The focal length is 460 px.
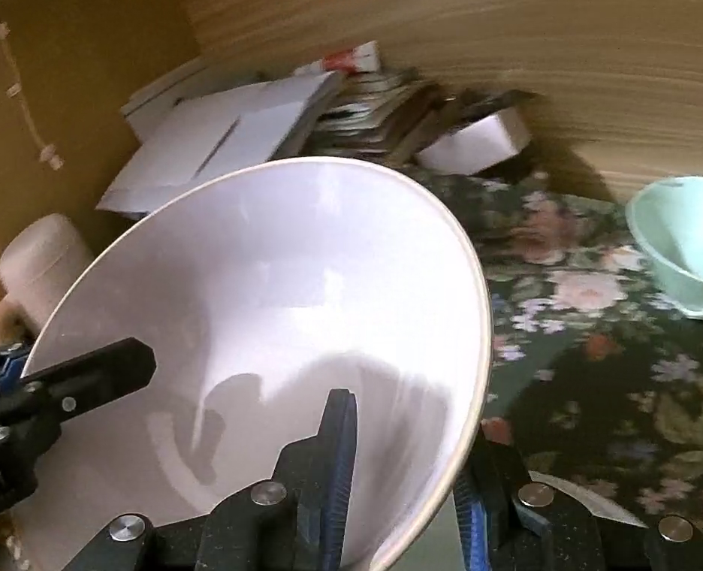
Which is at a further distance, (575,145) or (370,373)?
(575,145)

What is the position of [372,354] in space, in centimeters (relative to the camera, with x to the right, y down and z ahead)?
(0.7, 2.1, 14.3)

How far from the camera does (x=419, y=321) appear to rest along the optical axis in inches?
4.99

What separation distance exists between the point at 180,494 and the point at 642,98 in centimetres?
37.7

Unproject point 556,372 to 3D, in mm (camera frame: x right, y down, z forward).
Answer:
(120, 51, 251)

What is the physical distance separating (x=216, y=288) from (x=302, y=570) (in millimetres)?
126

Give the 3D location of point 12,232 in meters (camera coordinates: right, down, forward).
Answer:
(-0.306, -0.048, 0.333)

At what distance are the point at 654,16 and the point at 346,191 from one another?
0.279 metres

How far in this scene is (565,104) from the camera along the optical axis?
12.65 inches

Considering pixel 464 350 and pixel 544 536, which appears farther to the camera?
pixel 464 350

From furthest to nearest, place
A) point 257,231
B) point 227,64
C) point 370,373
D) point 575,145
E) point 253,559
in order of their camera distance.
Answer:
1. point 227,64
2. point 575,145
3. point 257,231
4. point 370,373
5. point 253,559

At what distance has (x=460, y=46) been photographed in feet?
1.102

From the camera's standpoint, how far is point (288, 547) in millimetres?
68

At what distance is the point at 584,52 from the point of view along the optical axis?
284mm

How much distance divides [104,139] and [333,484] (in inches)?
17.19

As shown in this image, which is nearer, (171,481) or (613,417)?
(171,481)

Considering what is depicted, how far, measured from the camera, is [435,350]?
11.6 centimetres

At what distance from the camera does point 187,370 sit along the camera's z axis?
0.557ft

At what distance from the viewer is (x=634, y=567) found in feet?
0.184

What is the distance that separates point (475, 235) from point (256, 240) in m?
0.205

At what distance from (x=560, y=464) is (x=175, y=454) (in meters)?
0.181

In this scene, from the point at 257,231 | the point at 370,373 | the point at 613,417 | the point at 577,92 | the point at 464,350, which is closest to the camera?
the point at 464,350

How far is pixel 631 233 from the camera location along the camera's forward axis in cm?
31.6
